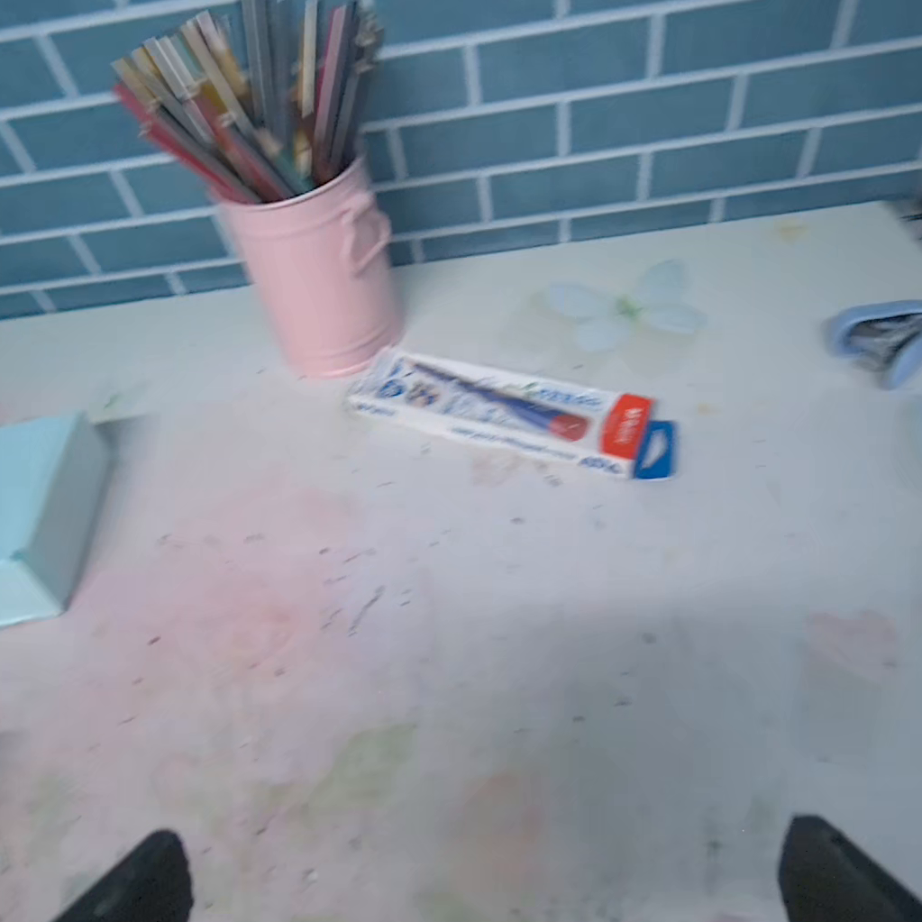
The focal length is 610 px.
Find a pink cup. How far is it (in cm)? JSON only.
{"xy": [310, 242], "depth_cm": 35.5}
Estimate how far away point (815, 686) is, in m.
0.264
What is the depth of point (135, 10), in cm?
39.7
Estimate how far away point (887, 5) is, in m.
0.407
